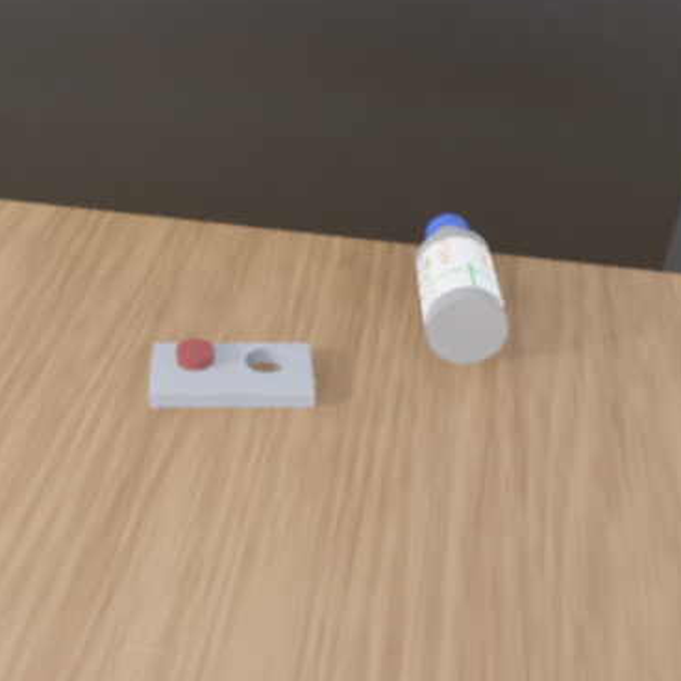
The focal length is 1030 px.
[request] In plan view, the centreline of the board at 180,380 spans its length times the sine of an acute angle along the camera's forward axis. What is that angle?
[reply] ~5 degrees
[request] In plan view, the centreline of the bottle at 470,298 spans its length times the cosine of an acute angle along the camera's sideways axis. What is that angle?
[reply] ~89 degrees
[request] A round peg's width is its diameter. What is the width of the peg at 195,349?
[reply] ~2.5 cm
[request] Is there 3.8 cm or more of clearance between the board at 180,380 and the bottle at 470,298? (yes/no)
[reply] yes
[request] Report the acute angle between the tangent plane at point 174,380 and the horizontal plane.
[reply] ~0 degrees
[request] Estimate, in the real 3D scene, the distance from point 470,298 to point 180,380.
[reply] ~19.0 cm
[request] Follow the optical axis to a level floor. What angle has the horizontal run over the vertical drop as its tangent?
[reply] ~55 degrees
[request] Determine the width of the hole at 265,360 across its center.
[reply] ~2.7 cm
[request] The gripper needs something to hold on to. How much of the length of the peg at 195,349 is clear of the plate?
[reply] ~0.8 cm
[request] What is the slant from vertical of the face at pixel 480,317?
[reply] ~0 degrees
